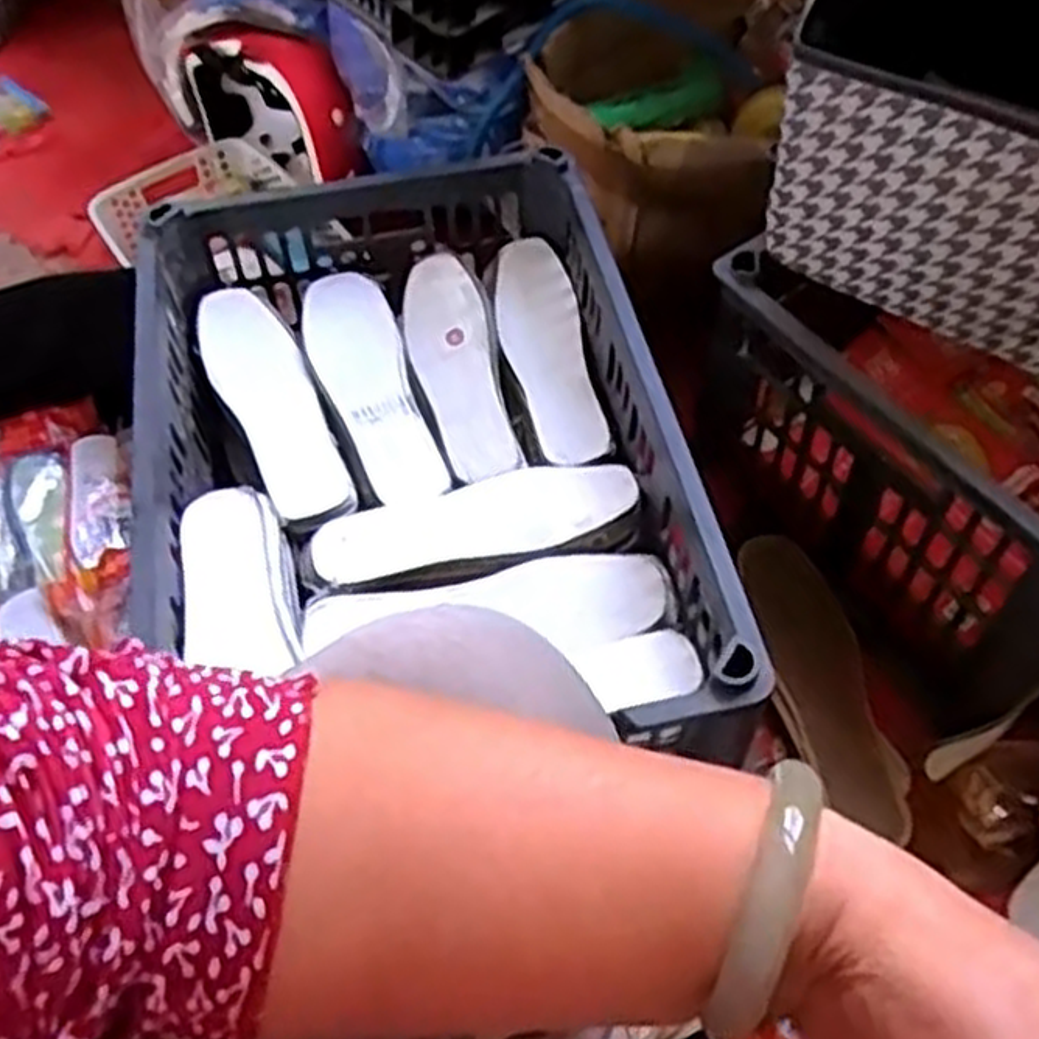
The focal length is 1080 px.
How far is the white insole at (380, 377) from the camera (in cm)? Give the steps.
Edges: (330, 276), (410, 504)
Physical size ≈ 18.7 cm
Apparent size = √((410 − 330)² + (504 − 276)²) = 242 px
Distance = focal length × physical size ÷ apparent size = 1080 × 18.7 ÷ 242 = 83.5 cm
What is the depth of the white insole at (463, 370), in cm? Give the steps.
Edges: (428, 256), (482, 481)
Physical size ≈ 17.9 cm
Apparent size = √((482 − 428)² + (481 − 256)²) = 231 px
Distance = focal length × physical size ÷ apparent size = 1080 × 17.9 ÷ 231 = 83.7 cm
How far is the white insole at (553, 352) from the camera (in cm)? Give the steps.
Edges: (517, 240), (574, 466)
Physical size ≈ 18.3 cm
Apparent size = √((574 − 517)² + (466 − 240)²) = 233 px
Distance = focal length × physical size ÷ apparent size = 1080 × 18.3 ÷ 233 = 84.8 cm
